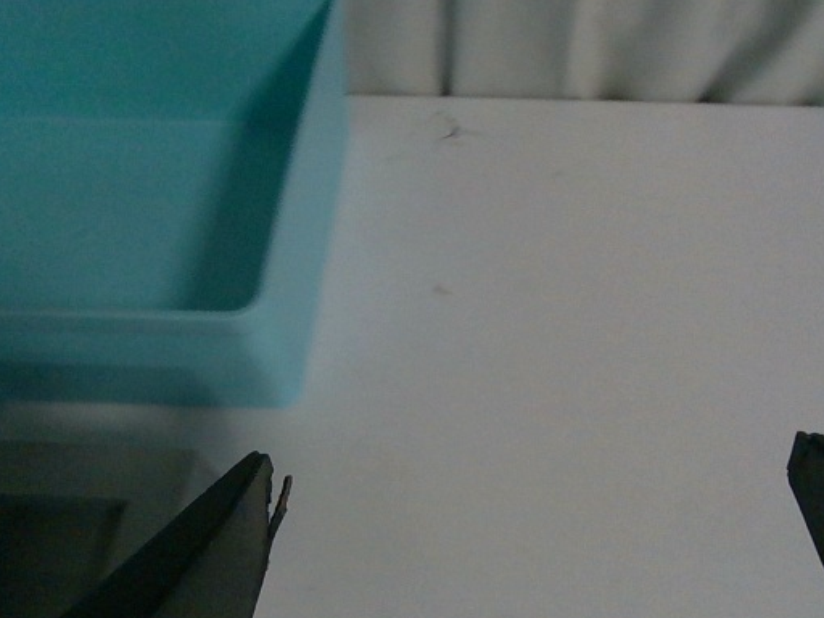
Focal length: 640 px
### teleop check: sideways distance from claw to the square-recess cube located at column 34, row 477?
left: 16.6 centimeters

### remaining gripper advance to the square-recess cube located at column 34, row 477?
10.0 centimeters

